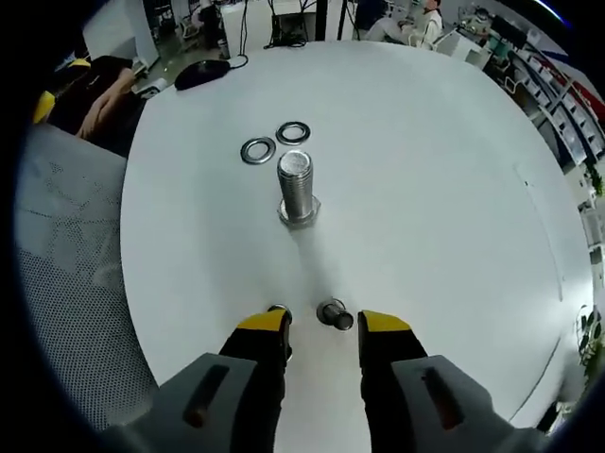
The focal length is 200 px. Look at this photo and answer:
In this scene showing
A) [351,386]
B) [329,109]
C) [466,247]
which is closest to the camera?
[351,386]

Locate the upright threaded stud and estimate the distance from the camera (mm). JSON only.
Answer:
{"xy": [296, 187], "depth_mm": 107}

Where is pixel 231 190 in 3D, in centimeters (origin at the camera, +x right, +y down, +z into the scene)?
(-7.3, -3.1, 16.3)

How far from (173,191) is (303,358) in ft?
0.62

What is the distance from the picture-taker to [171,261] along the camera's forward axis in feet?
0.45

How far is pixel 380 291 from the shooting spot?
0.14 m

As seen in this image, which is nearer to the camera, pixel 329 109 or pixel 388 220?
pixel 388 220

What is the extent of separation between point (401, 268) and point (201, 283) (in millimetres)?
156

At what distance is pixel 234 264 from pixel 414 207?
0.520 ft

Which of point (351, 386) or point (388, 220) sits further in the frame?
point (388, 220)

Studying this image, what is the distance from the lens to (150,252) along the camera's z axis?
13.9 centimetres

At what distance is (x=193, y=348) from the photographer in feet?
0.37

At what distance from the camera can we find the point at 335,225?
0.15 meters

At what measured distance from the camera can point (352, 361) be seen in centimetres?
11.7

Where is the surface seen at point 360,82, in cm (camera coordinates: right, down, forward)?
(6.9, -21.4, 23.7)

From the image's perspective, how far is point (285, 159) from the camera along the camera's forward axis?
9.7cm

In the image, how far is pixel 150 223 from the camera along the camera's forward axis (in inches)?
5.85

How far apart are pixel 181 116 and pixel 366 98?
0.26m
